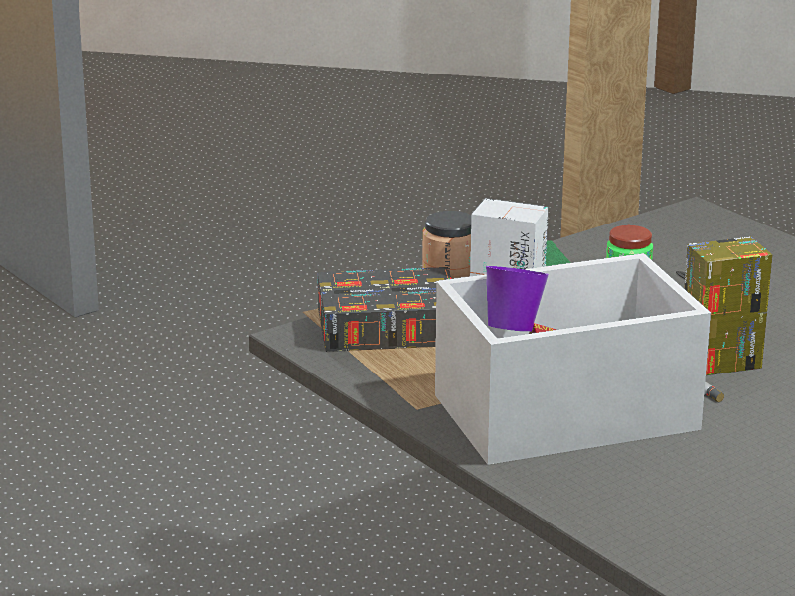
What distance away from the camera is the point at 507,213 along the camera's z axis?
109.80 inches

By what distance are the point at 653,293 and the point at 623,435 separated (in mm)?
213

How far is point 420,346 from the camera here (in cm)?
277.1

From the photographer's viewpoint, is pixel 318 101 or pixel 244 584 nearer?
pixel 244 584

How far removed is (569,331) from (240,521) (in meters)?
1.427

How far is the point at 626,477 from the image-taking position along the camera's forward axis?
96.00 inches

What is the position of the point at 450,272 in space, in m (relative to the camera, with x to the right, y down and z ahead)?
(0.079, -0.038, 2.888)

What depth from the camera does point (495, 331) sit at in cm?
261.2

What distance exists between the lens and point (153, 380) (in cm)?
423.5

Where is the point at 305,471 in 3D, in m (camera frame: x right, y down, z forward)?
(-0.184, 0.346, 3.879)

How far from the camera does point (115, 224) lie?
16.541 ft

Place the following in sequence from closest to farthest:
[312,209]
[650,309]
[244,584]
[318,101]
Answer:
[650,309] < [244,584] < [312,209] < [318,101]

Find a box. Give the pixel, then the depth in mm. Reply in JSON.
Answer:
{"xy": [731, 300], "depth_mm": 2656}

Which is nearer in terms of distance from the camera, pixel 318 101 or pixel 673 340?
pixel 673 340

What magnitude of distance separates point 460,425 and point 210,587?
3.587ft

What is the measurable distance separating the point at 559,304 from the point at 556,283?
3.2 cm

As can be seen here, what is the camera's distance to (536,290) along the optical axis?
252.1cm

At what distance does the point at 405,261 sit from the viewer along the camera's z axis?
15.859 feet
